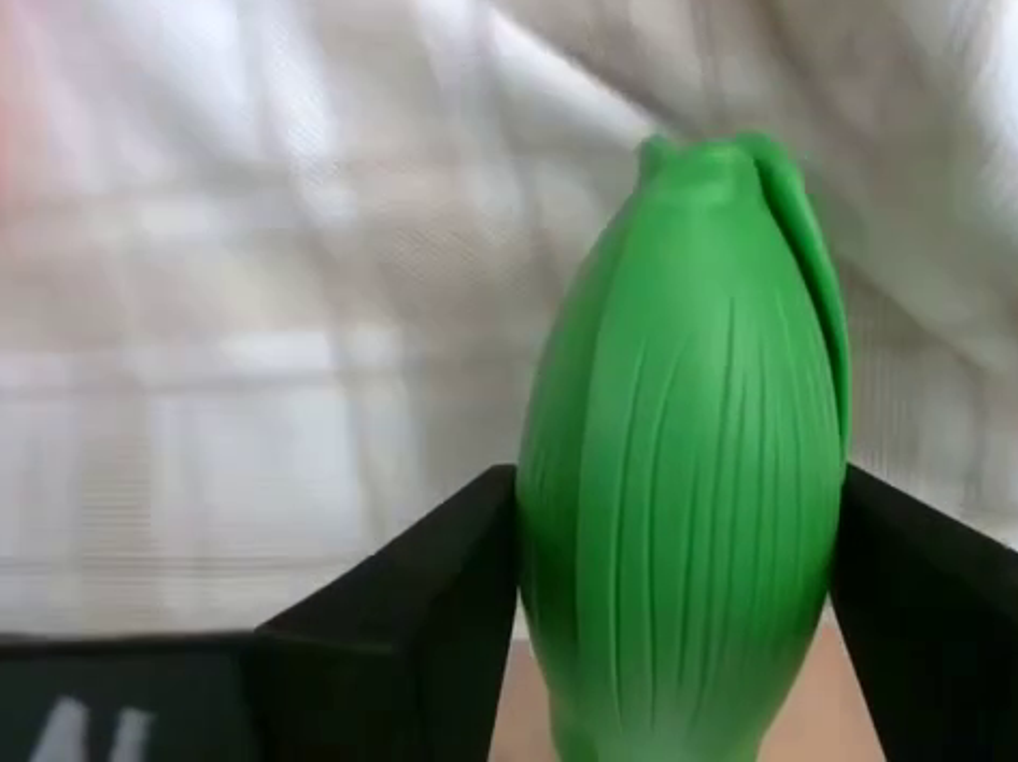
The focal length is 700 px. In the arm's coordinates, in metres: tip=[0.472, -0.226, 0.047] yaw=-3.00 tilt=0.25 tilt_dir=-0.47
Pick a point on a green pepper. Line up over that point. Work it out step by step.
Green pepper: pixel (685, 440)
Going straight down, the gripper lands at: (681, 497)
Offset right in the picture ≈ 0.004 m
Offset up in the picture ≈ 0.020 m
Picture right, in the arm's axes = (cos(yaw), sin(yaw)) = (cos(-3.00), sin(-3.00)) = (-0.990, -0.141)
Picture up, in the arm's axes = (-sin(yaw), cos(yaw)) = (0.141, -0.990)
Move = offset right × picture right + offset up × picture up = 0.004 × (-0.990, -0.141) + 0.020 × (0.141, -0.990) = (-0.001, -0.020) m
Target = tip + move = (0.472, -0.226) + (-0.001, -0.020) = (0.471, -0.246) m
Distance to move = √((-0.001)² + (-0.020)²) = 0.02002 m
Already lined up (within 0.02 m)? 0.02002 ≥ 0.02, so no
